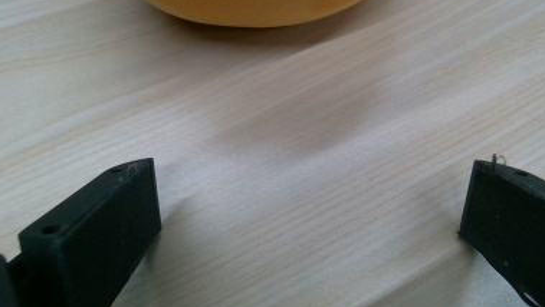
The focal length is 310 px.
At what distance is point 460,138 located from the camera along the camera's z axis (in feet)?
0.371

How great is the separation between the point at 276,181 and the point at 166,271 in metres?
0.045

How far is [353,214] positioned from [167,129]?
0.073 m

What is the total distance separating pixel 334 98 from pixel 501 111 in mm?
64

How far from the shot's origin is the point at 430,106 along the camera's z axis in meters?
0.119

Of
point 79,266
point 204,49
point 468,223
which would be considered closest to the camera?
point 79,266

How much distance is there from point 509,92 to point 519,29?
3.5 cm

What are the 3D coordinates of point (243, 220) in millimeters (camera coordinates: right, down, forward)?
(-9, 22, 104)

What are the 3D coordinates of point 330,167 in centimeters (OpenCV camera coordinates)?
(2.1, 0.5, 11.0)

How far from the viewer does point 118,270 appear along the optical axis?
0.070 m

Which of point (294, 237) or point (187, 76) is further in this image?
point (187, 76)

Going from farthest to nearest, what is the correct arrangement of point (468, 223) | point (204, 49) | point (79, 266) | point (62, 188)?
point (204, 49), point (62, 188), point (468, 223), point (79, 266)

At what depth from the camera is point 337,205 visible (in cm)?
10.5

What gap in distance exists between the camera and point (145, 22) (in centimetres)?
14.1

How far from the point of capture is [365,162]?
111 mm

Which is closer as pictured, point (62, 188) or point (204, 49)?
point (62, 188)

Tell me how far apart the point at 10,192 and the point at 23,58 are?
0.198 ft

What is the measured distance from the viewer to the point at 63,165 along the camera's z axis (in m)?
0.114

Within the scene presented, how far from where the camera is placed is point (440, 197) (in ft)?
0.342

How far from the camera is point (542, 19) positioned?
134mm

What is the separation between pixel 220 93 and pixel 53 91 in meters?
0.066

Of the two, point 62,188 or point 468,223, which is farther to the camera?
point 62,188

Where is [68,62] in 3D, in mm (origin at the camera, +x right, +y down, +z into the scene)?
(-85, -38, 131)
